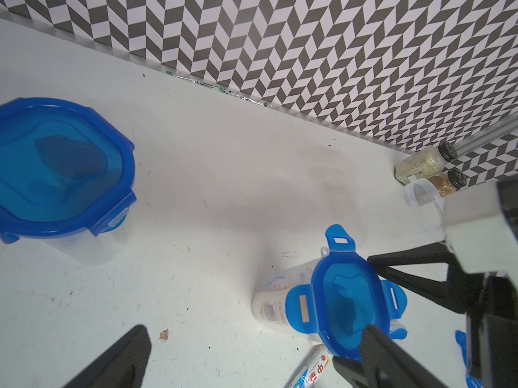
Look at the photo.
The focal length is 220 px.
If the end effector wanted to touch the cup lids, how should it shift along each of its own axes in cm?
left 13.4 centimetres, then up 4.9 centimetres, then forward 7.4 centimetres

